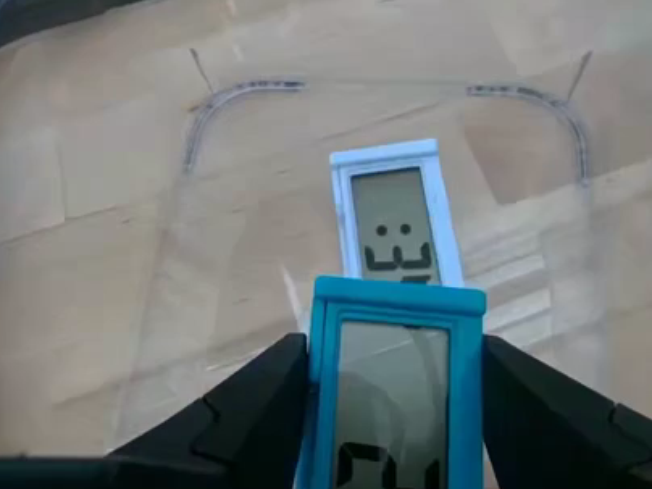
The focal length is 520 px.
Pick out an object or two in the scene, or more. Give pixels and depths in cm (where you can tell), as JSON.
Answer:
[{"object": "display", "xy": [396, 439], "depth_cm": 8.9}, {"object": "white-framed rectangle", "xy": [394, 221], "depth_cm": 15.9}, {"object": "clear tray", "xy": [242, 91]}]

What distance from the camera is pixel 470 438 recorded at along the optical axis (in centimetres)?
8.9

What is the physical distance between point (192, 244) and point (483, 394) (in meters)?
0.12

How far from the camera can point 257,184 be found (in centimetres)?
19.1

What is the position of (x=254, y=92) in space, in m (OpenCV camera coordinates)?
(-0.028, -0.059, 0.208)

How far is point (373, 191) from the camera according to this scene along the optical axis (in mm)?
165

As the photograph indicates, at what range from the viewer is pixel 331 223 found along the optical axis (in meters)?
0.18

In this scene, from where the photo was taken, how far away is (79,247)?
19.1cm

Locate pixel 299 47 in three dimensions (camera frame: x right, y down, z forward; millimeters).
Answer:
(-11, -79, 214)

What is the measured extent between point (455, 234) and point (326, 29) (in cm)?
10.3

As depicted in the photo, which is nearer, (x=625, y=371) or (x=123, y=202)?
(x=625, y=371)

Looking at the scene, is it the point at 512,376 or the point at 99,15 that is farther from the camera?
the point at 99,15

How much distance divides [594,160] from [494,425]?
0.409 ft

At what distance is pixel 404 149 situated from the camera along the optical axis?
0.17 metres

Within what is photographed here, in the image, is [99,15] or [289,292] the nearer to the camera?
[289,292]

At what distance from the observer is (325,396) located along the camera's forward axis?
3.61 inches

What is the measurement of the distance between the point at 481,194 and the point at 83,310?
0.468 ft

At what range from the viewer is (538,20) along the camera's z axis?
0.21m
